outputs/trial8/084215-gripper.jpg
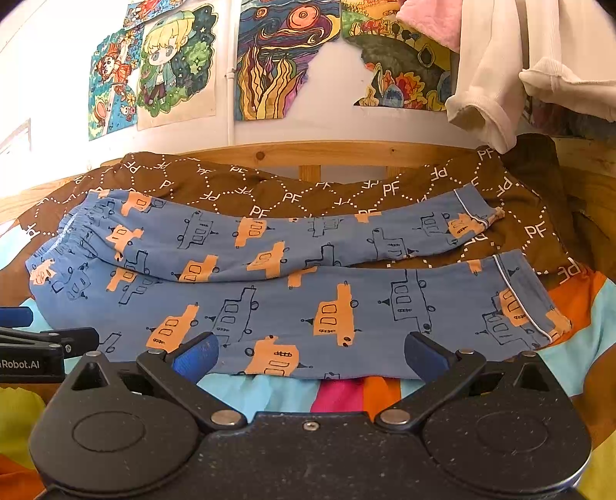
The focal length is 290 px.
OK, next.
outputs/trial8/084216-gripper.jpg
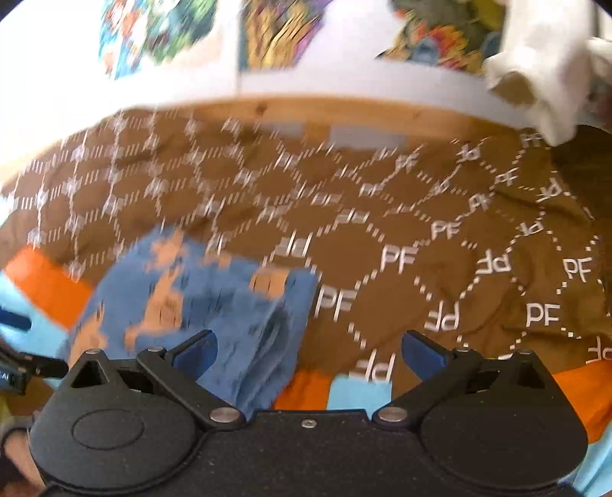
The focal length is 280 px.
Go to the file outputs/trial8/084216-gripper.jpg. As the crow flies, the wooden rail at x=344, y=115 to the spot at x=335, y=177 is 5.2 inches.
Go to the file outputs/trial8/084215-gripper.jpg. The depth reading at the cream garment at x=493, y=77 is 10.8 inches.
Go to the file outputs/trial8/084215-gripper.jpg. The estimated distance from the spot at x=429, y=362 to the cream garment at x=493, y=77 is 15.8 inches.
